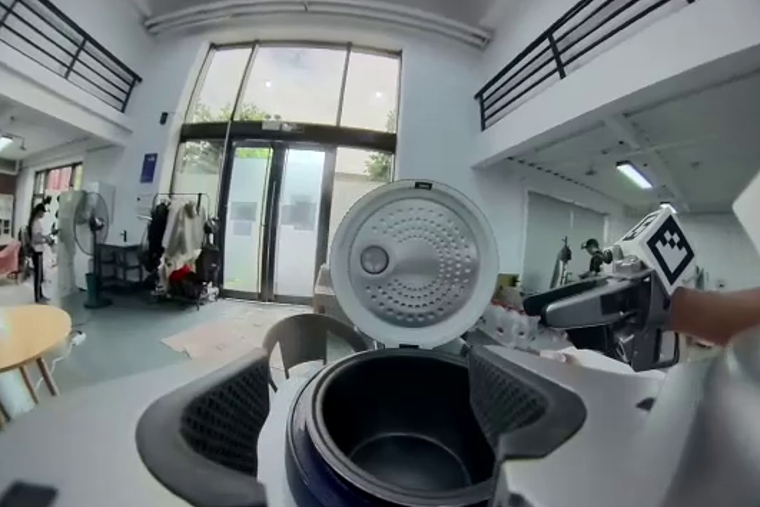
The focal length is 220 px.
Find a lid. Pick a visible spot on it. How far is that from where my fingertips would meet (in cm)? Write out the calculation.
Where the fingertips would meet: at (391, 345), depth ≈ 11.0 cm
Lid: at (412, 259), depth ≈ 38.2 cm
Forward = object depth - fingertip depth = 38.2 - 11.0 = 27.2 cm
Right of the fingertips ≈ 5.7 cm
Down from the fingertips ≈ -2.8 cm
Total distance = √(forward² + right² + down²) = √(27.2² + 5.7² + (-2.8)²) = 27.9 cm
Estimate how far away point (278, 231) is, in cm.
336.2
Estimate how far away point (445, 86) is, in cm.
342.2
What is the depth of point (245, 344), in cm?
197.8
